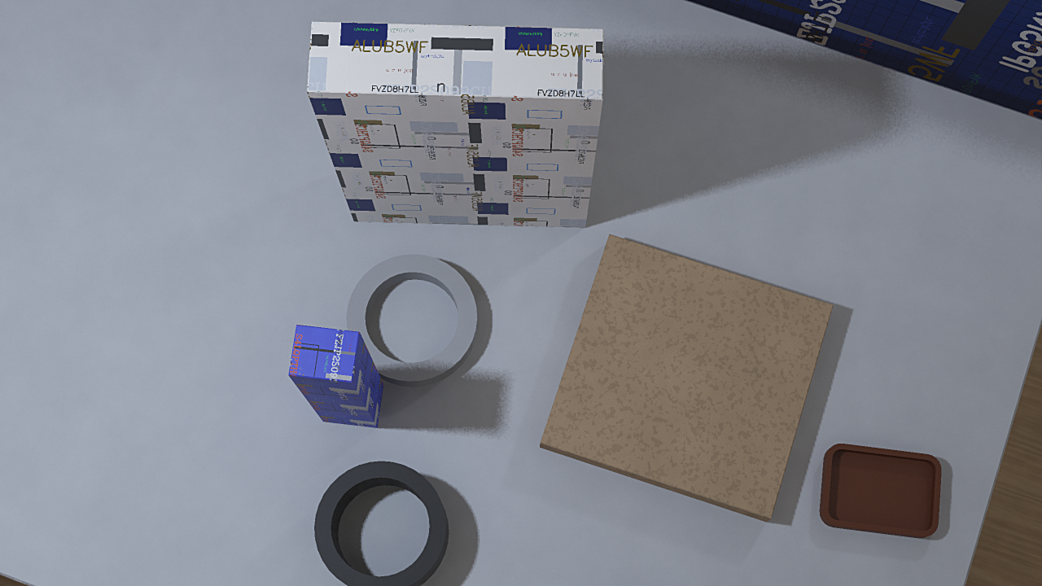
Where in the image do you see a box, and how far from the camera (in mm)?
(336,375), 1069 mm

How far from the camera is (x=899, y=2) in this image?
1.329 m

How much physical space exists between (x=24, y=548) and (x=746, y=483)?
22.74 inches

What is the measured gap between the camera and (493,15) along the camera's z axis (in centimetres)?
134.7

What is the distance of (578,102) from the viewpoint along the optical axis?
102.2 centimetres

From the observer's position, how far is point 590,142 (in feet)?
3.596

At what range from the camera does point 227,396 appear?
1.263m

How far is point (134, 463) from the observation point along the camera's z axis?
1250 mm

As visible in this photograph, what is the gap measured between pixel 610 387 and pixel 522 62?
32.4cm

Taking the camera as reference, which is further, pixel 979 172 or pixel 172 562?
pixel 979 172

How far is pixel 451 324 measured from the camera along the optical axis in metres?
1.278

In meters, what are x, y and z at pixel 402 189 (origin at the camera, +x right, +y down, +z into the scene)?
(-0.093, -0.082, 1.211)

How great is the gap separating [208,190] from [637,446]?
42.2cm

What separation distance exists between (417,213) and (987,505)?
0.519 m

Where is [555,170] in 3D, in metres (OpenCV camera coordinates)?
(0.026, -0.092, 1.157)

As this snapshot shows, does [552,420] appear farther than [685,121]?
No

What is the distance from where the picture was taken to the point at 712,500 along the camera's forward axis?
1218mm

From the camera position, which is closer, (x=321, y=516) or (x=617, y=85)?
(x=321, y=516)
